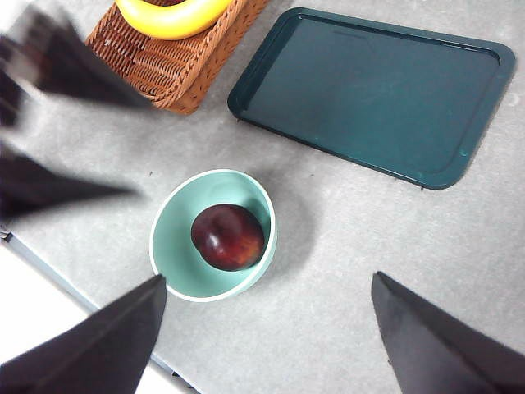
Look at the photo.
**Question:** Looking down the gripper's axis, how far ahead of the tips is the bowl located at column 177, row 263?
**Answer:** approximately 18.4 cm

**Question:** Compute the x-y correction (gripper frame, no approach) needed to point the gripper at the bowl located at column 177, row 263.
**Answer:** left 8.3 cm, down 10.4 cm

